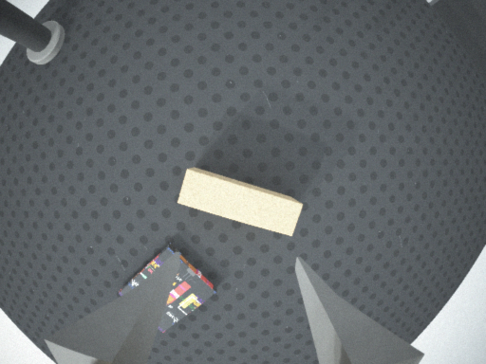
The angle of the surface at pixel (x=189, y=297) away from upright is 90°.
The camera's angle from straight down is 6°.
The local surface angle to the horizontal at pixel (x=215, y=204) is 0°.
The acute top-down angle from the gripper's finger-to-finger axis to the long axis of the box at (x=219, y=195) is 15°.
